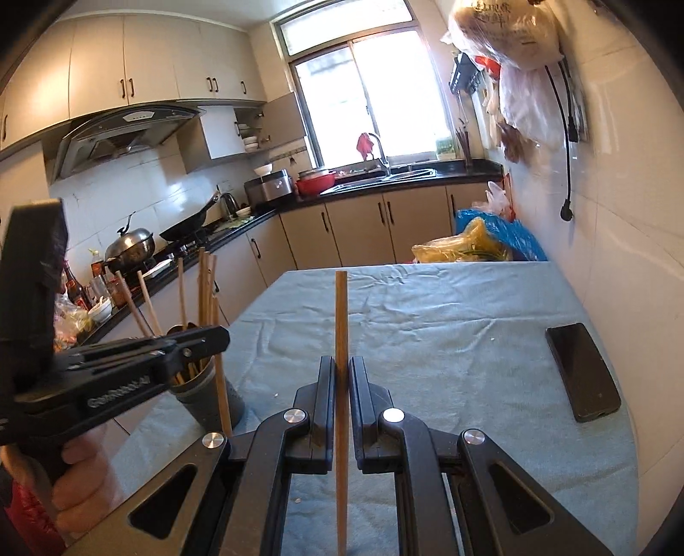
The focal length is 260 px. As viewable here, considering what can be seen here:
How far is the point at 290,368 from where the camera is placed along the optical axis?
39.1cm

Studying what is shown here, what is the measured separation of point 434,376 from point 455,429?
0.085 meters

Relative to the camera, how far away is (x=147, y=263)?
3.470ft

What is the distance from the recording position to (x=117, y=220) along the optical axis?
1.089m

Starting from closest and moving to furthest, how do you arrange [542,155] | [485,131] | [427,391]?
[427,391]
[542,155]
[485,131]

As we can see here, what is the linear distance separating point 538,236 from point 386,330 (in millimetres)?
773

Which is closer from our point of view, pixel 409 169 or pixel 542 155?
pixel 542 155

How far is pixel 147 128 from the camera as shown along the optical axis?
913 millimetres

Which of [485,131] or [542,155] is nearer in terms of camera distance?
[542,155]

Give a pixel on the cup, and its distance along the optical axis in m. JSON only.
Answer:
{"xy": [208, 393], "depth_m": 0.272}

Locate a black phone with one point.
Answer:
(582, 373)

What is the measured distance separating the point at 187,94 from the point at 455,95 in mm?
1752

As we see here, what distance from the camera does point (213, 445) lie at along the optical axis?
6.1 cm

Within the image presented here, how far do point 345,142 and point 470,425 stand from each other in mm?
2199

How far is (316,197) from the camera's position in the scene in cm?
156.6

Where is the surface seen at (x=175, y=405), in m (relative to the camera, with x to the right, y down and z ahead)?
(-0.275, 0.188, 0.353)

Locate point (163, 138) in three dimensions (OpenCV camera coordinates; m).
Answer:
(-1.128, -1.016, 1.200)

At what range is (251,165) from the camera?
2150 mm

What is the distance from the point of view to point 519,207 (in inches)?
35.90
